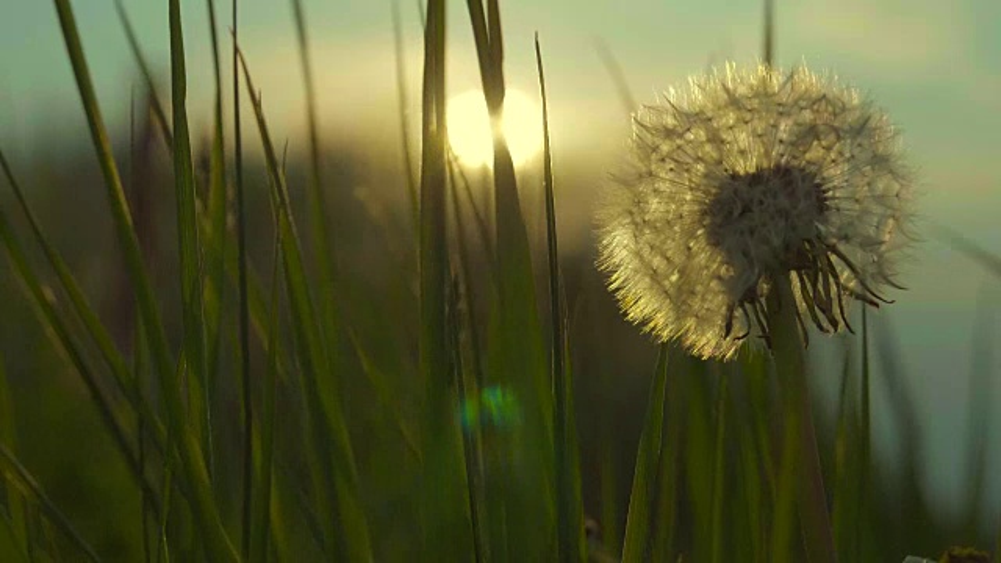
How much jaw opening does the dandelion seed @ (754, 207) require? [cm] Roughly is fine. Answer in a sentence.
The real-world width of the dandelion seed @ (754, 207) is close to 4 cm.
